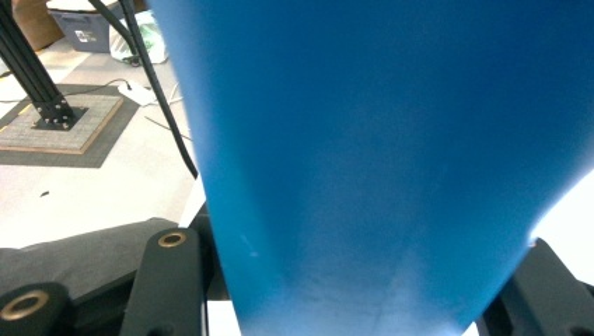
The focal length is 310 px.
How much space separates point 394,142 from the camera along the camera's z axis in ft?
0.142

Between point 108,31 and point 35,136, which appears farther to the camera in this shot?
point 108,31

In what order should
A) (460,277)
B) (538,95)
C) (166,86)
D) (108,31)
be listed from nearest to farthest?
(538,95) < (460,277) < (166,86) < (108,31)

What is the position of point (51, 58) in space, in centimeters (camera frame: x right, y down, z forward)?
(-150.6, -67.2, 185.4)

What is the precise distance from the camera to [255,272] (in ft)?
0.218

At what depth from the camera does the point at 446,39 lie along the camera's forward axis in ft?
0.116

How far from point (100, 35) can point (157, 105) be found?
775 mm

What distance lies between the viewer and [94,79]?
1.690m

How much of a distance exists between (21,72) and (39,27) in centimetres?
95.2

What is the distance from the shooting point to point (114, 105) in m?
1.520

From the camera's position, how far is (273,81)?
4.1 centimetres

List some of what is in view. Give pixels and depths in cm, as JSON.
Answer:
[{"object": "blue wall", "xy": [378, 154], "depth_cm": 4.5}]

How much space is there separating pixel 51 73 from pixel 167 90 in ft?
2.320

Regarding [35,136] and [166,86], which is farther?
[166,86]

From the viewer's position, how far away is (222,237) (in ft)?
0.211

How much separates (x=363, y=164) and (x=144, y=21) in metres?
2.192

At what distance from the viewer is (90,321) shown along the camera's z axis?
0.066 m

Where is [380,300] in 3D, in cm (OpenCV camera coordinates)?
(1.8, 2.9, 6.6)
